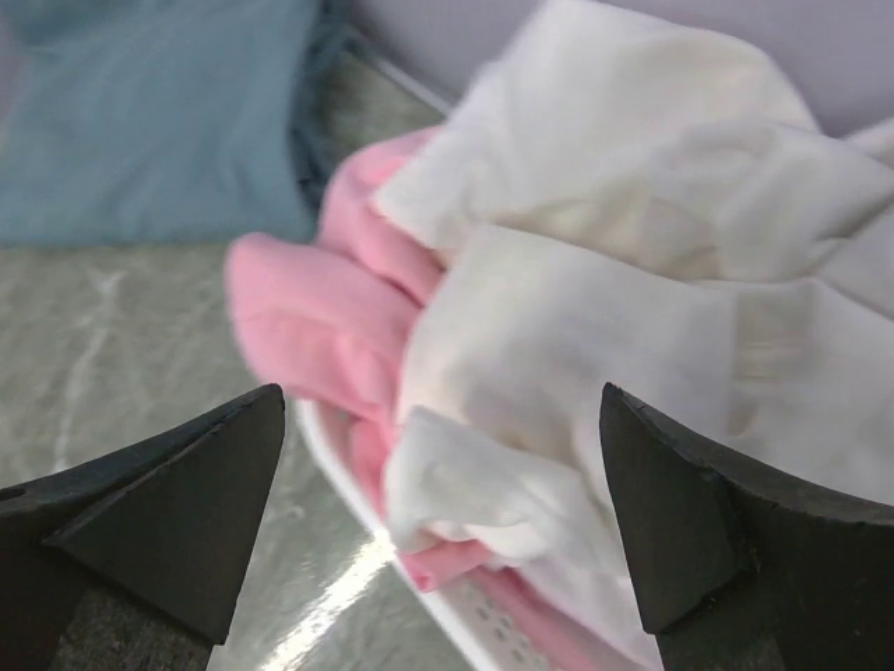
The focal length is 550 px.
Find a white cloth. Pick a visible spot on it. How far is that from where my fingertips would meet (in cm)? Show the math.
Where the fingertips would meet: pixel (438, 401), depth ≈ 14.9 cm
White cloth: pixel (597, 83), depth ≈ 20.3 cm
Forward = object depth - fingertip depth = 20.3 - 14.9 = 5.4 cm
Right of the fingertips ≈ 5.7 cm
Down from the fingertips ≈ -11.1 cm
Total distance = sqrt(forward^2 + right^2 + down^2) = sqrt(5.4^2 + 5.7^2 + (-11.1)^2) = 13.6 cm
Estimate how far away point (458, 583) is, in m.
0.245
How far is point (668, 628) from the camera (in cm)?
10.0
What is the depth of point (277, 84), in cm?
34.3
